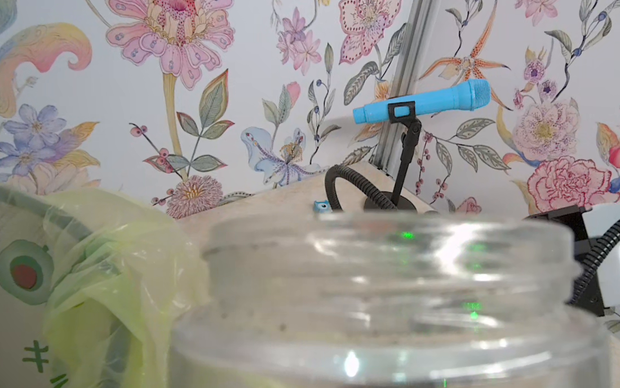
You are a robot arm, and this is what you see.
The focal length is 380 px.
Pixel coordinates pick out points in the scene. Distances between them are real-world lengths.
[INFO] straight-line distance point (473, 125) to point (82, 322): 29.5 in
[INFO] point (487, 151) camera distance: 29.4 in
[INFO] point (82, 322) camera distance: 7.5 in
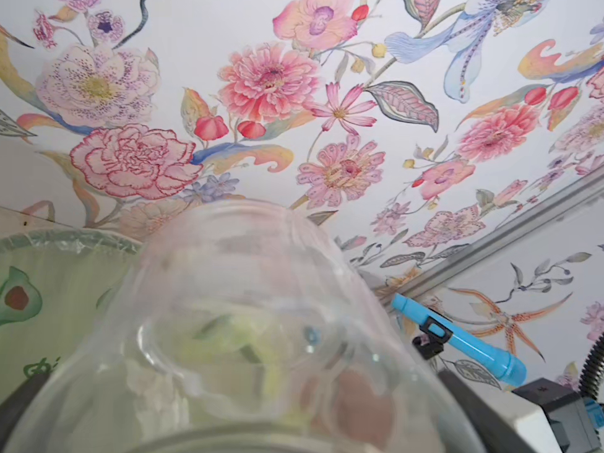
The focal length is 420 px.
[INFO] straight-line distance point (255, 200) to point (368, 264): 14.8 in
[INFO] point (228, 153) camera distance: 21.1 in
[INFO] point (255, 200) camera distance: 24.9 in
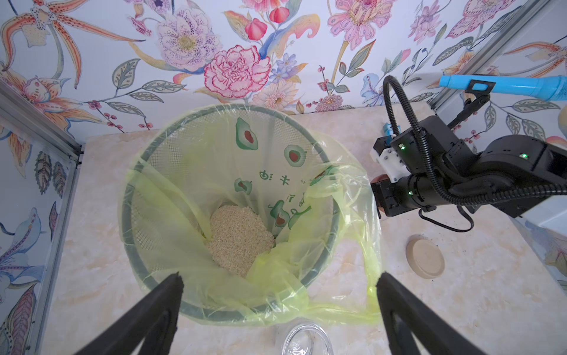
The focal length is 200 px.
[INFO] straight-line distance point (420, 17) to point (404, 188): 16.1 in
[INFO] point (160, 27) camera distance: 14.1 in
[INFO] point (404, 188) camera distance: 13.8 in
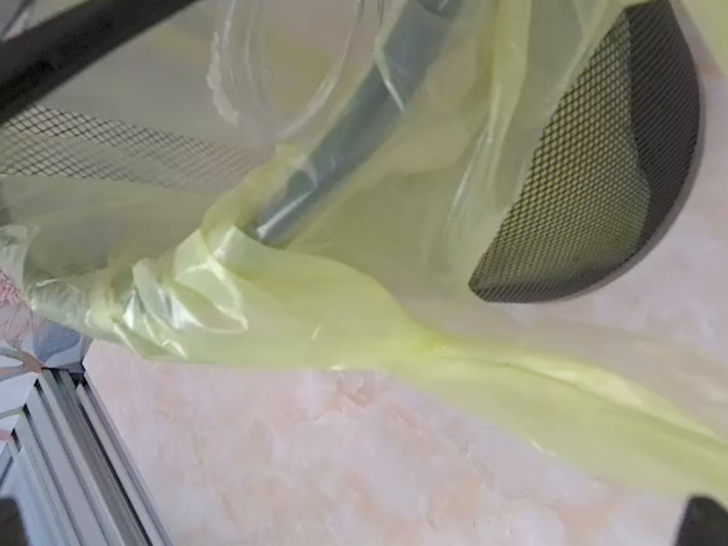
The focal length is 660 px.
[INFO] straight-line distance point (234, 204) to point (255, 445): 15.3 in
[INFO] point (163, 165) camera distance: 9.1 in
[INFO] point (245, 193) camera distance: 5.3 in
